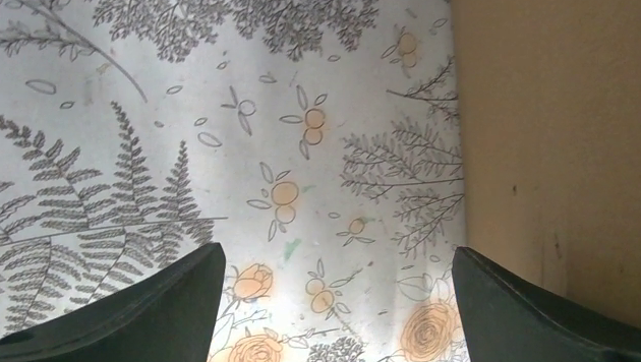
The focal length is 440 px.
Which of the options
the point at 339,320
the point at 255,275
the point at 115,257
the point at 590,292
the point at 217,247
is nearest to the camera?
the point at 590,292

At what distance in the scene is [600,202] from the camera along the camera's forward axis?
10.1cm

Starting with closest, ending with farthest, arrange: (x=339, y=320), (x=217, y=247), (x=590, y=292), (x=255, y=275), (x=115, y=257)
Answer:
(x=590, y=292), (x=217, y=247), (x=115, y=257), (x=255, y=275), (x=339, y=320)

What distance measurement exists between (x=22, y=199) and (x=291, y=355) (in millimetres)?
136

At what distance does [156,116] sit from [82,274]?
6.8 centimetres

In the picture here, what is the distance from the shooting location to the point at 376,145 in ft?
0.716

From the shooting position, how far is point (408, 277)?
24.1cm

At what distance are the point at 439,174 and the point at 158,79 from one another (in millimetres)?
147

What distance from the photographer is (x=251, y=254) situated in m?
0.201

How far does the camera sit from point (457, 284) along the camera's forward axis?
14.3cm

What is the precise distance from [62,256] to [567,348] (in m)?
0.173

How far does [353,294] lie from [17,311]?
145 mm

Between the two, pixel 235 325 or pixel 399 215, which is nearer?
pixel 235 325

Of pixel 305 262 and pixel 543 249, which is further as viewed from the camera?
pixel 305 262

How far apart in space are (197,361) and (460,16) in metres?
0.181

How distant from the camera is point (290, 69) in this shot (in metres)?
0.194

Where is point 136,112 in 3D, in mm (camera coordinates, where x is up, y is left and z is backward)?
(26, 70, -173)

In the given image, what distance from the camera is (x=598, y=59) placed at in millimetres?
98

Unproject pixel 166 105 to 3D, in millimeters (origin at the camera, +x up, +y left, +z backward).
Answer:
(30, 60, -177)

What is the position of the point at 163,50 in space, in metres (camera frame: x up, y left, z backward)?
(0.050, 0.060, -0.173)

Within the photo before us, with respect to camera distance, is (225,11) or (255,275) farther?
(255,275)

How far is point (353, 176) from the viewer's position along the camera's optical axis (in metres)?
0.216

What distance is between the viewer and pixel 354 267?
0.739ft
